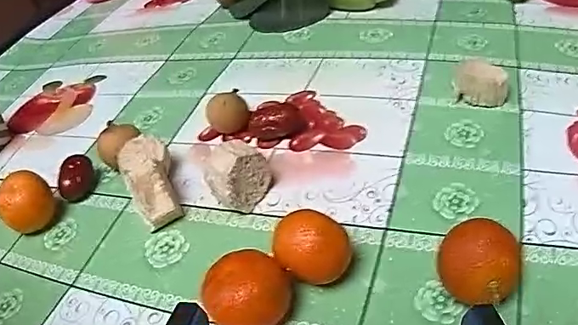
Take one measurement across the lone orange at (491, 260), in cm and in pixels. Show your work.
Actual span ≈ 3.1 cm
Endpoints: (436, 265), (522, 258)
Span in pixels = sqrt((522 - 436)^2 + (265 - 258)^2) = 86 px
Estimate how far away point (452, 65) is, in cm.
31.4
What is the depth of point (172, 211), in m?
0.238
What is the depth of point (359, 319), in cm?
19.3
